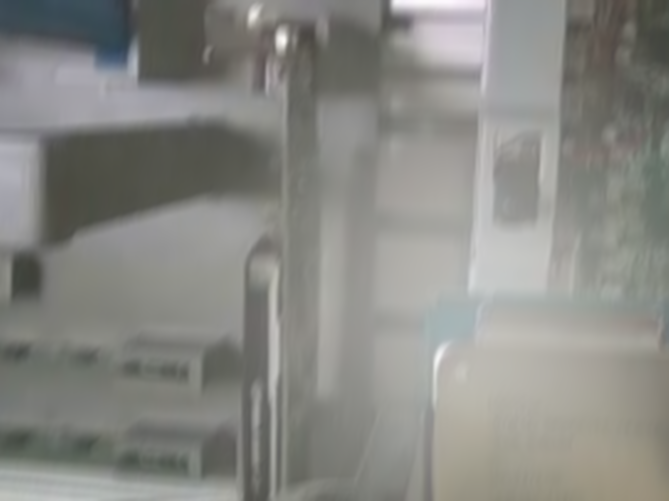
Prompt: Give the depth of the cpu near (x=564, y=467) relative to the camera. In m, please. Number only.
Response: 0.135

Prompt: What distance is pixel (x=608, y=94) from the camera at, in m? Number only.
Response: 0.338

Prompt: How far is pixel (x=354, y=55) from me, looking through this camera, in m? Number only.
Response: 0.378

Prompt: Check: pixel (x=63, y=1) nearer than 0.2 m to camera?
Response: no

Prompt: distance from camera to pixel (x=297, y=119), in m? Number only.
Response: 0.316

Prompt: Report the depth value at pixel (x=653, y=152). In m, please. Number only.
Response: 0.340

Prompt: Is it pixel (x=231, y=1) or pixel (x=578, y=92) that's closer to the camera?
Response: pixel (x=578, y=92)

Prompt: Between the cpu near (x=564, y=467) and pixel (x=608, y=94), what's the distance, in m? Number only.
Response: 0.230

